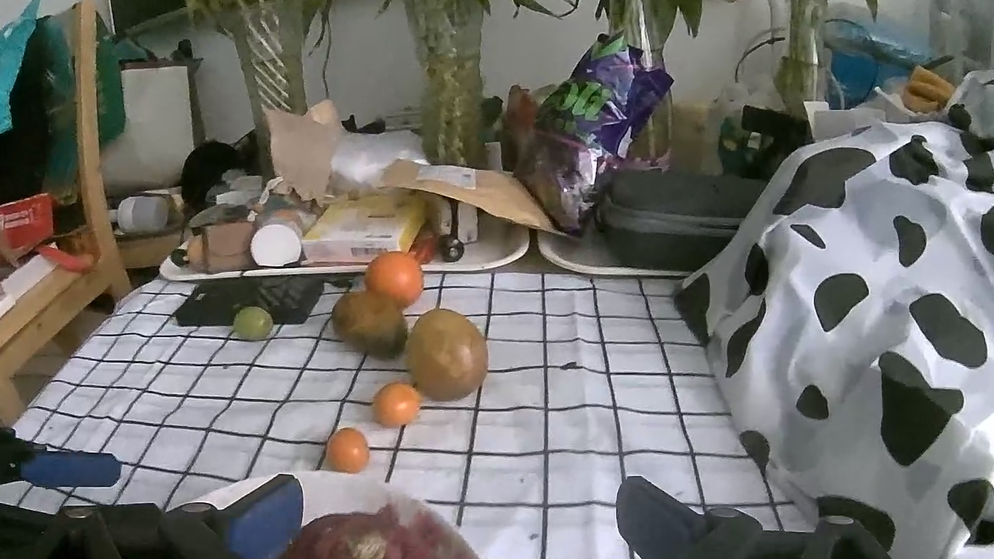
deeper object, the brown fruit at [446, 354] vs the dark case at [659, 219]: the dark case
